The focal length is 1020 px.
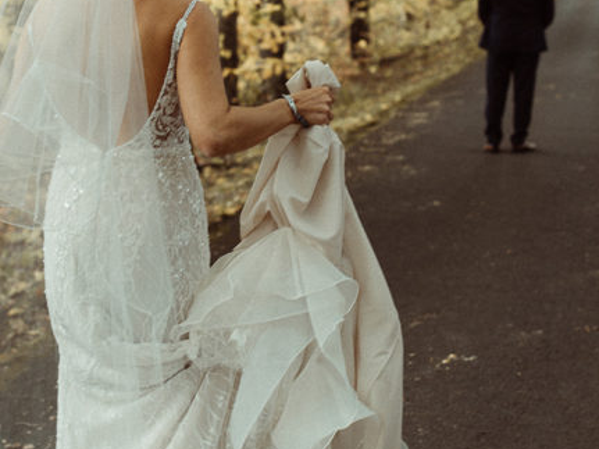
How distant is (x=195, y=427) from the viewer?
9.93 feet

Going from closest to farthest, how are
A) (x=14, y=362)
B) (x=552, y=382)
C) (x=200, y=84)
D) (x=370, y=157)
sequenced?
(x=200, y=84) < (x=14, y=362) < (x=552, y=382) < (x=370, y=157)

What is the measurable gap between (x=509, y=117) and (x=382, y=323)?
1038 cm

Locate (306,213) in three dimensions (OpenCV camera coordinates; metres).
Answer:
(0.02, -0.04, 3.21)

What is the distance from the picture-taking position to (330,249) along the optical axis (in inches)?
125

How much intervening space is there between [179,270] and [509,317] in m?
3.64

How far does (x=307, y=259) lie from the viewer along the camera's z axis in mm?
3113

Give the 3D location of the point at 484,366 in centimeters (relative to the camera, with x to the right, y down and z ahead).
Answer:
(101, 77, 567)

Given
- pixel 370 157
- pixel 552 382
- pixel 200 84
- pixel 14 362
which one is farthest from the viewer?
pixel 370 157

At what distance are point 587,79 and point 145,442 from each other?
14249 millimetres

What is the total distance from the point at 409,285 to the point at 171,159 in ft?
13.6

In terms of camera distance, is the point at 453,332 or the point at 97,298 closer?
the point at 97,298

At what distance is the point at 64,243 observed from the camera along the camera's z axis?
301 centimetres

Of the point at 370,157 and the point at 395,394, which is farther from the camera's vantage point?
the point at 370,157

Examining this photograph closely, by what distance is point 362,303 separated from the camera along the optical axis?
10.6 feet

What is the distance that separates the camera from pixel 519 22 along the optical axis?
10.5 metres

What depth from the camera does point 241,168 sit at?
11.5 metres

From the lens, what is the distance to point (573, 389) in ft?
17.5

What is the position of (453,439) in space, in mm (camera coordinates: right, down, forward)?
(721, 1008, 4857)

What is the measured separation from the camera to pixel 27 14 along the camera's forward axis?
302 cm

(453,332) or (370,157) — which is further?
(370,157)

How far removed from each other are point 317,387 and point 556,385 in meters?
2.69

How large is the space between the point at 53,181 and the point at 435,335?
3534 mm
